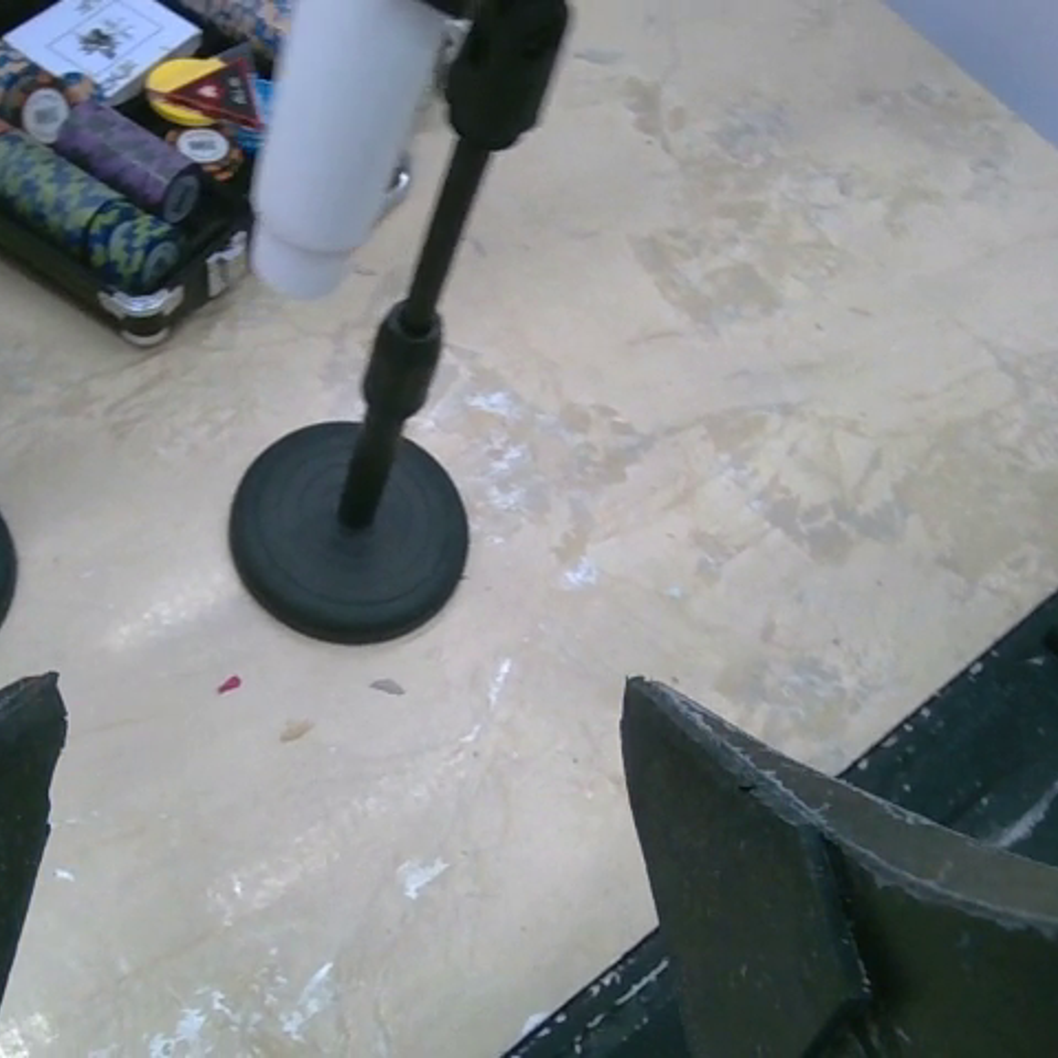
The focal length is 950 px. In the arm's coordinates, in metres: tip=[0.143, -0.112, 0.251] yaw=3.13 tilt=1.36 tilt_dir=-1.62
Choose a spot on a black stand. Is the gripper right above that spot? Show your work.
Black stand: at (349, 523)
Where the gripper would land: (266, 913)
Offset right in the image ~ 0.025 m
Offset up in the image ~ 0.160 m
Image right, in the arm's axes = (cos(yaw), sin(yaw)) = (cos(3.13), sin(3.13)) = (-1.000, 0.012)
Image up, in the arm's axes = (-sin(yaw), cos(yaw)) = (-0.012, -1.000)
Move = offset right * image right + offset up * image up = 0.025 * (-1.000, 0.012) + 0.160 * (-0.012, -1.000) = (-0.027, -0.160) m
Target = tip + move = (0.143, -0.112) + (-0.027, -0.160) = (0.116, -0.272) m
Distance to move = sqrt((-0.027)**2 + (-0.160)**2) = 0.162 m
Lined up (within 0.02 m)? 0.162 >= 0.02, so no
